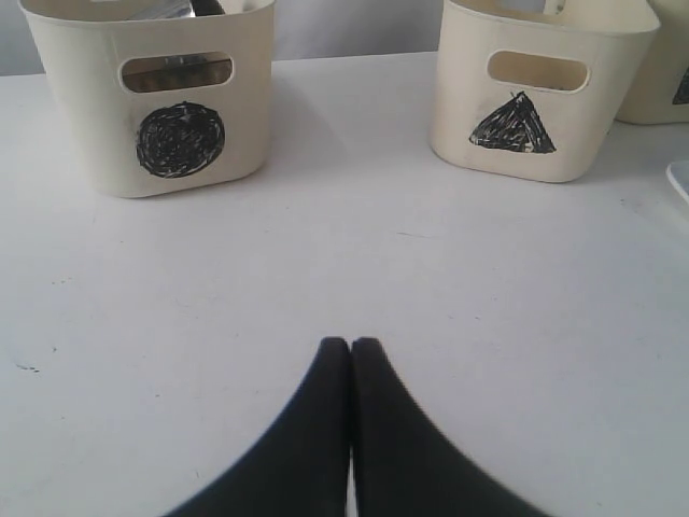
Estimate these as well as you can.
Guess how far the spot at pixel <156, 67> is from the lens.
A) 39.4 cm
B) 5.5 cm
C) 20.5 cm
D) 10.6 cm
A
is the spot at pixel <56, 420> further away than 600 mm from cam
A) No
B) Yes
A
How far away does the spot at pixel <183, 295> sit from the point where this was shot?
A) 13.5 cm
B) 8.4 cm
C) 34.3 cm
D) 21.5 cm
C
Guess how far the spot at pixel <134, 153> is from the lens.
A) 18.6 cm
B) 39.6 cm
B
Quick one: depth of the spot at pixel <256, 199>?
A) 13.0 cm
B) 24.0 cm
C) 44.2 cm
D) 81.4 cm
C
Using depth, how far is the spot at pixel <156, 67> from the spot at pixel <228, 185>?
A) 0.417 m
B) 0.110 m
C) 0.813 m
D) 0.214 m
B
